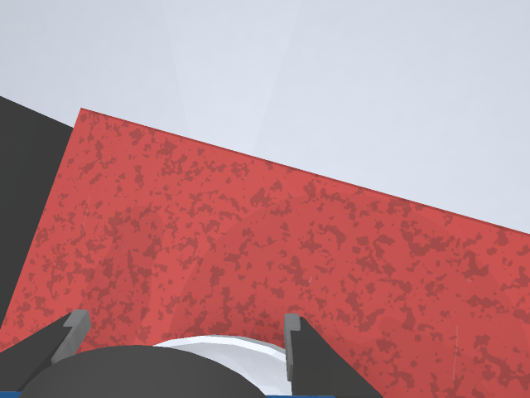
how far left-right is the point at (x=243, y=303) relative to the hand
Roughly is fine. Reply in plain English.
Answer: The left/right gap between the gripper fingers and the point at (x=243, y=303) measures 2 cm to the right.
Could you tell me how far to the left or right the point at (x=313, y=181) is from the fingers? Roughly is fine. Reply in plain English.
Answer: The side offset from the fingertips to the point at (x=313, y=181) works out to 7 cm to the right.
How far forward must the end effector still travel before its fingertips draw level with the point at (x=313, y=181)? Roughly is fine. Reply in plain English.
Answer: The forward distance from the fingertips along the approach axis to the point at (x=313, y=181) is 11 cm.
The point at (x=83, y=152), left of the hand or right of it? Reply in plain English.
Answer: Relative to the end effector, the point at (x=83, y=152) falls on the left.
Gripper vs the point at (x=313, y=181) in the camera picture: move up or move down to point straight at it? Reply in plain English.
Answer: To aim directly at the point at (x=313, y=181), the end effector must shift, in its own camera frame, up.
